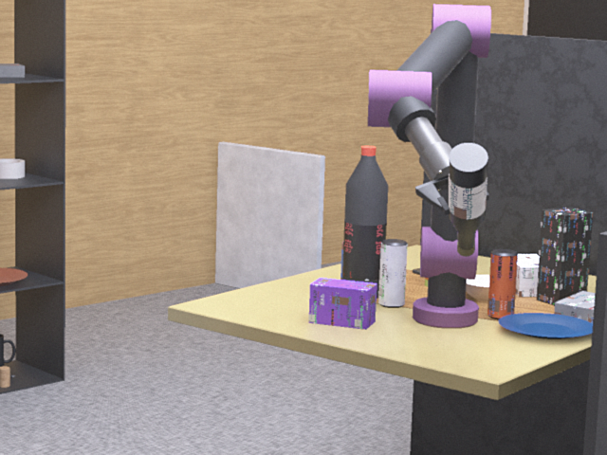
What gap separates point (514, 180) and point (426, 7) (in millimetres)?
3265

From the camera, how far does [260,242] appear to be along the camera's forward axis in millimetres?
5726

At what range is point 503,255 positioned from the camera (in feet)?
9.231

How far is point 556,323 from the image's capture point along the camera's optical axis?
2808mm

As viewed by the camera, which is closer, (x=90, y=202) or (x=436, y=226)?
(x=436, y=226)

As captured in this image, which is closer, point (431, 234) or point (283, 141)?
point (431, 234)

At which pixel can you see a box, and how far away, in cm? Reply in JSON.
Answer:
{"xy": [342, 303], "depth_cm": 274.0}

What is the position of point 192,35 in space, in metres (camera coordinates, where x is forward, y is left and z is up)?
(5.630, 0.436, 0.751)

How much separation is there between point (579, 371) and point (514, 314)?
0.608m

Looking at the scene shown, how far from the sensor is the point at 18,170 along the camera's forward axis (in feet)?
14.519

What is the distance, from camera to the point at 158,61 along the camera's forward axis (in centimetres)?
553.7

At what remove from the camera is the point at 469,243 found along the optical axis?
2.379 metres

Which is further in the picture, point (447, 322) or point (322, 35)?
point (322, 35)

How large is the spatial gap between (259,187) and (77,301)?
2.782 ft

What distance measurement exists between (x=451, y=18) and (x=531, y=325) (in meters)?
0.613

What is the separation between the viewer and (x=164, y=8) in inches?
217.15

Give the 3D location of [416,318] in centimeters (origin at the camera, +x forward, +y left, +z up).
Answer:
(279.1, -22.0, -17.6)

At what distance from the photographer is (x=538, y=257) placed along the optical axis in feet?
10.277
